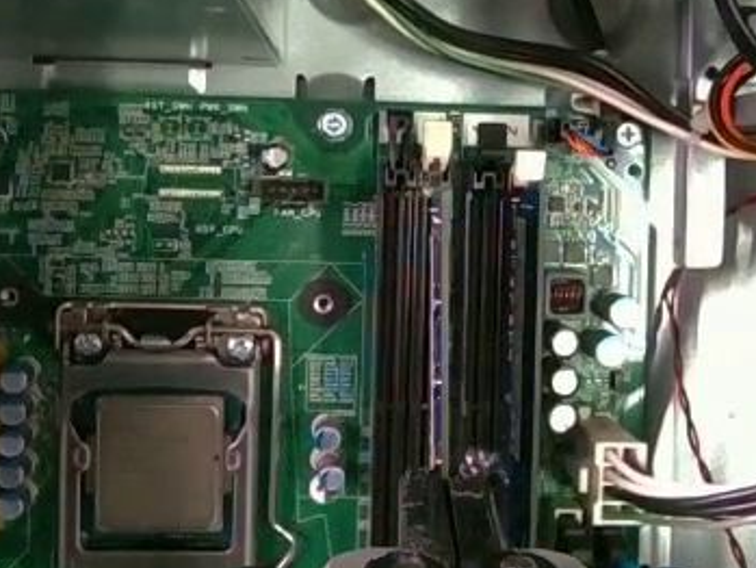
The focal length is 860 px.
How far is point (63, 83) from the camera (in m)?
0.21
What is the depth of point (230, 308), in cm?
20.7
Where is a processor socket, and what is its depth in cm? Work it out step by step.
Location: (161, 471)
Edge pixels: (159, 395), (159, 536)
Size in the image = 536 − 395 = 141 px
Real size ≈ 3.3 cm
Distance = focal length × real size / size in the image = 860 × 3.3 / 141 = 20.1 cm
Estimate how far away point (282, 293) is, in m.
0.21
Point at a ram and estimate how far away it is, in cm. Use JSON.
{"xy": [520, 313], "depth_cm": 19.9}
